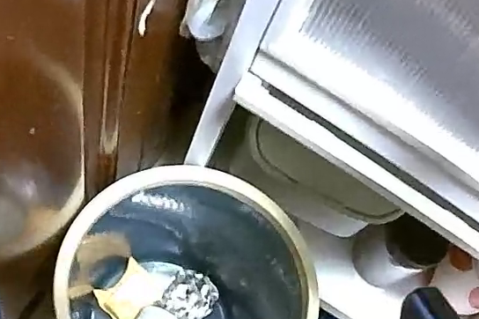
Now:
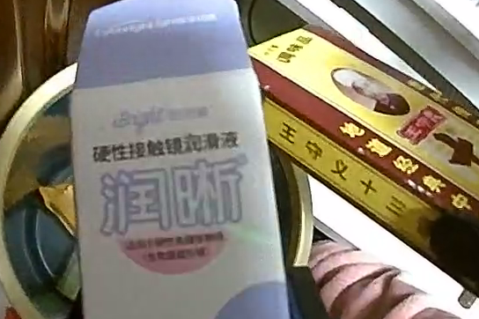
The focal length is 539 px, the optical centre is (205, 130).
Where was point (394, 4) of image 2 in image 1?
[356, 121]
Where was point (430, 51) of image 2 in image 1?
[383, 146]
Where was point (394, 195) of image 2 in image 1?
moved
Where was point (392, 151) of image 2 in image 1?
moved
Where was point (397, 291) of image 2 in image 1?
out of view
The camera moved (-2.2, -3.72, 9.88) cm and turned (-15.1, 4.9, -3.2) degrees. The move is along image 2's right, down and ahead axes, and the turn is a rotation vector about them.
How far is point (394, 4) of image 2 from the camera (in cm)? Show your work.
Match in image 1: (356, 121)
Lens distortion: too large to triangulate
Depth by eye ≈ 24.9 cm
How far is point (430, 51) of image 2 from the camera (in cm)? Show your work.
Match in image 1: (383, 146)
Lens distortion: too large to triangulate
Depth by eye ≈ 25.8 cm
